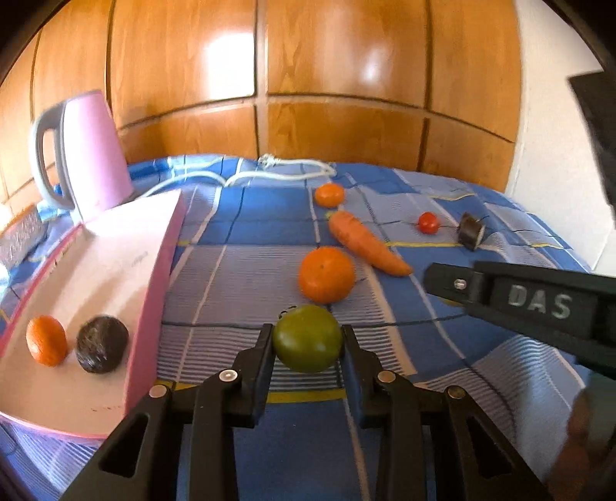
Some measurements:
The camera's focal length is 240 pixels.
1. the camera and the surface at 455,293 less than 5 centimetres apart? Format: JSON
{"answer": false}
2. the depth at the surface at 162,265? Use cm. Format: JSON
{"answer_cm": 16}
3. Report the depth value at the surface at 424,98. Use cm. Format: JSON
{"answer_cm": 40}
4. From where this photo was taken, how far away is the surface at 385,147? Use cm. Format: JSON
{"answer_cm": 48}
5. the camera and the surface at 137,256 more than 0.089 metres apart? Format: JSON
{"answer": true}
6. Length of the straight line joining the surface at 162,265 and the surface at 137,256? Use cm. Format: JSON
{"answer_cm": 8}
